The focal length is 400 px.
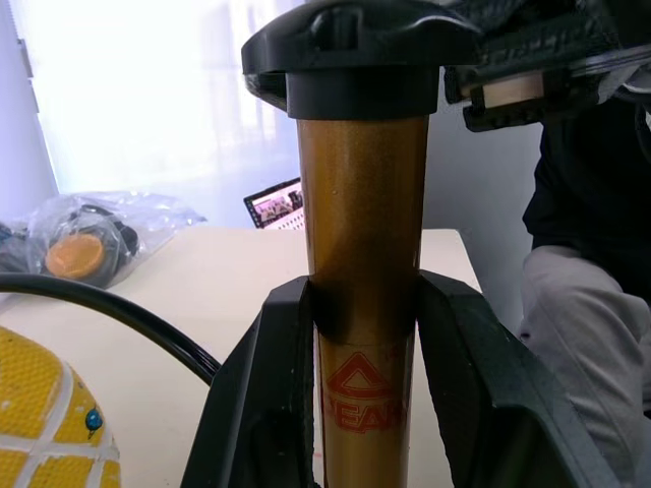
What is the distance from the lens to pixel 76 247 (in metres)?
0.455

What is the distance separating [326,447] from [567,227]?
82.1 centimetres

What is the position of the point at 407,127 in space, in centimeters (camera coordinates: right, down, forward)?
(1.5, -2.1, 7.2)

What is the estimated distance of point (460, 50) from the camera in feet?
0.219

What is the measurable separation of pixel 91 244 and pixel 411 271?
477 mm

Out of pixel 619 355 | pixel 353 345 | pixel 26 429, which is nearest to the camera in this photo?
pixel 353 345

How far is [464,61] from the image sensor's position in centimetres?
6.9

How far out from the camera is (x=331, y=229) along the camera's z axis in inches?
3.19

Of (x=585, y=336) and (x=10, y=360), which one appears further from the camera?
(x=585, y=336)

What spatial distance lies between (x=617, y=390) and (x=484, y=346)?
66.9 cm

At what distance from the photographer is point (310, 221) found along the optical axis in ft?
0.276

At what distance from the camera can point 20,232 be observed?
49.6cm

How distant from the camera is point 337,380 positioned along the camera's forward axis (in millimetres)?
100

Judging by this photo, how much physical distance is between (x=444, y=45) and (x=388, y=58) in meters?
0.010

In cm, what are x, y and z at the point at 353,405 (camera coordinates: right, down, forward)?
(0.7, 4.0, 10.0)

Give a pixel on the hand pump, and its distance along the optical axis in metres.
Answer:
[361,295], 0.086 metres

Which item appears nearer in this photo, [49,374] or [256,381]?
[256,381]

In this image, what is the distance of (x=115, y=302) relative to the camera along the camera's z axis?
5.53 inches
